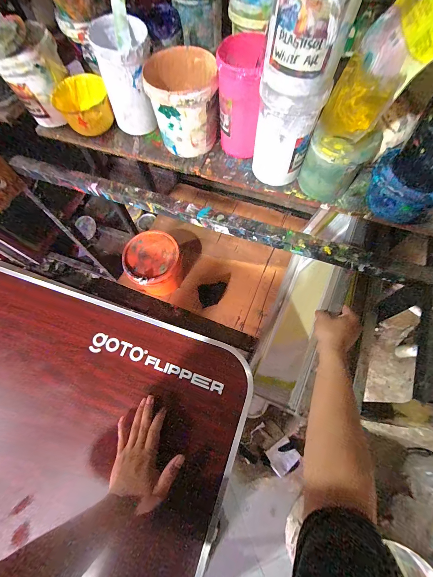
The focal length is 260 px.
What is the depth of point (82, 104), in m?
0.489
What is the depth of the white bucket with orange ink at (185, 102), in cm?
46.8
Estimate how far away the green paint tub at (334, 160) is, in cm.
42.0
